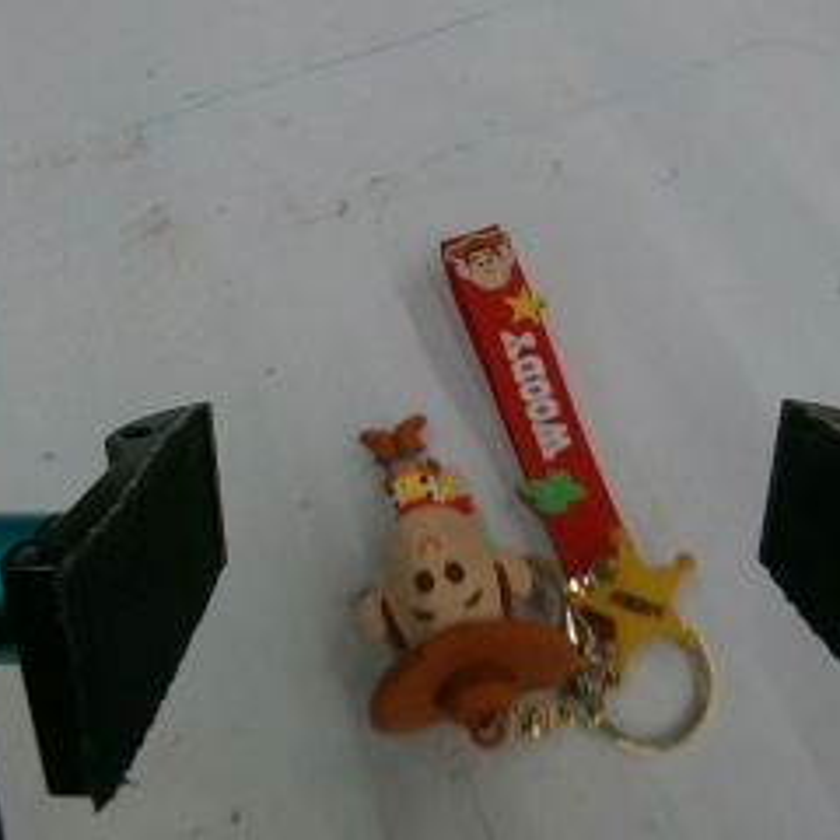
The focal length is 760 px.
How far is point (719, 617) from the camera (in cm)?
16.8
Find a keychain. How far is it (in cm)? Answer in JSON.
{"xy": [481, 656], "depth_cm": 14.1}
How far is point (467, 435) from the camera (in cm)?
18.9
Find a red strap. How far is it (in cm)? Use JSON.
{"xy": [565, 491], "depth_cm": 17.3}
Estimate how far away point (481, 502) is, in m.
0.181
